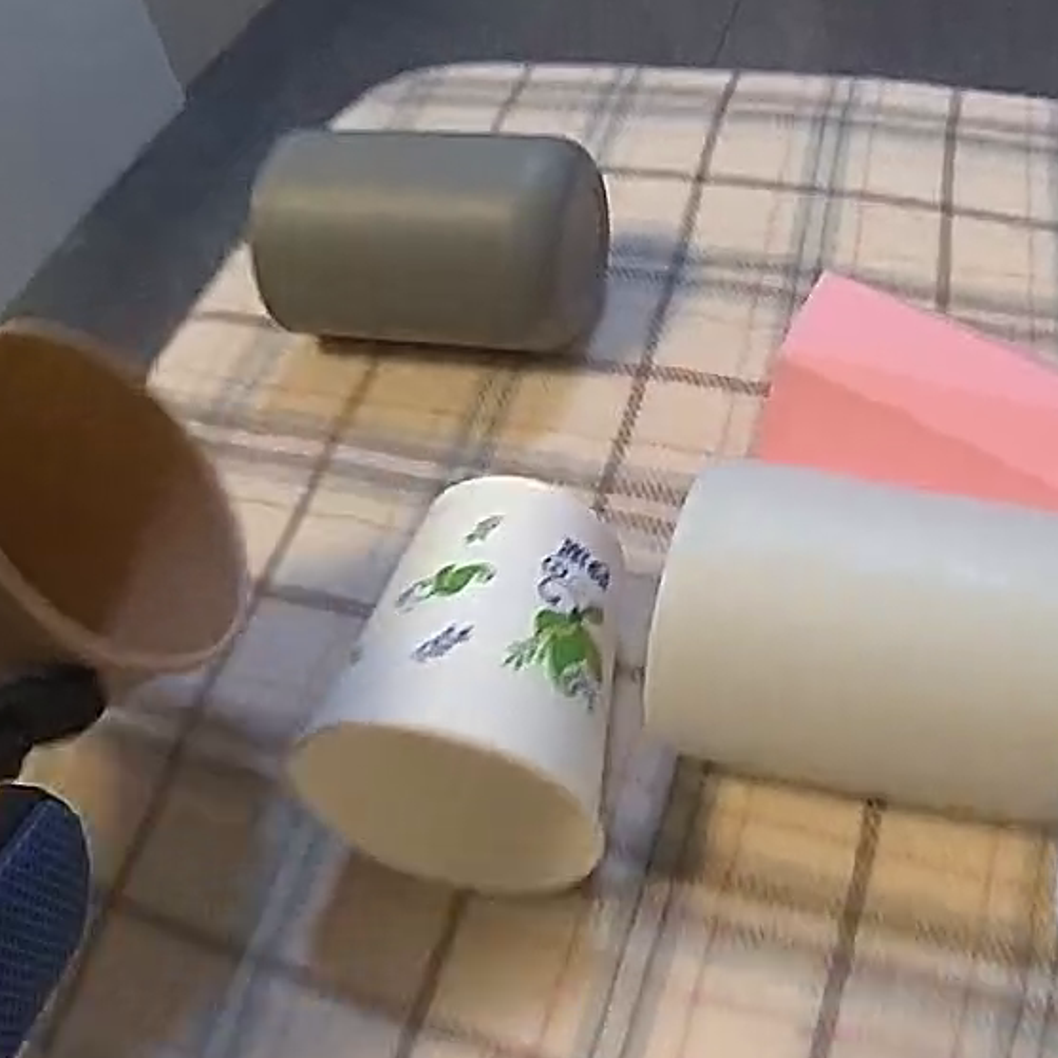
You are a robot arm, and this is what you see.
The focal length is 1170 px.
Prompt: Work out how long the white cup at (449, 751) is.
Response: about 3.8 inches

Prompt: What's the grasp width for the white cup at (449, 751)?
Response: about 2.4 inches

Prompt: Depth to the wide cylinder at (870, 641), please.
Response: about 9.0 inches

